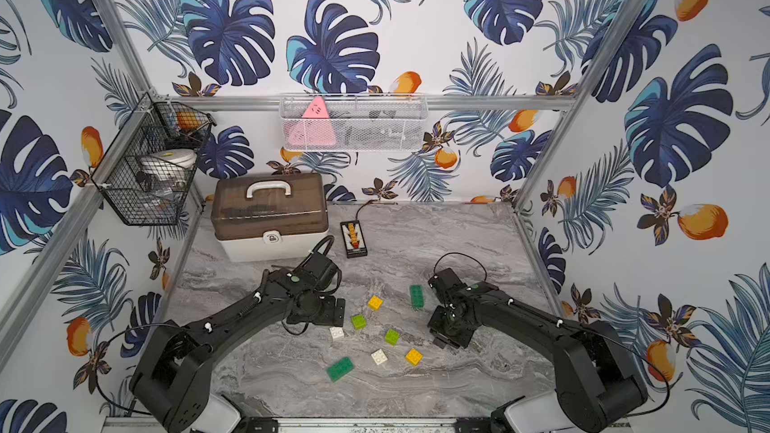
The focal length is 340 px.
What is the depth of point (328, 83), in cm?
92.1
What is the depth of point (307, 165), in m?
1.15
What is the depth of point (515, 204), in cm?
124.9
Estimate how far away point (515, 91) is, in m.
0.94
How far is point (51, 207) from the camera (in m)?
0.64
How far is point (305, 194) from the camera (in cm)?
96.7
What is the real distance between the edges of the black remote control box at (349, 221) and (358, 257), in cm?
14.0
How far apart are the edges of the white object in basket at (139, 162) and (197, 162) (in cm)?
12.9
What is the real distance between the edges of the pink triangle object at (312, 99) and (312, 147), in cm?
12.7
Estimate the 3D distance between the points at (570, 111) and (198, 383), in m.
1.13
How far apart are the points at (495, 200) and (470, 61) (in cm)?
55.3
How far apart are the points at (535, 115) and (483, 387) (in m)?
0.79
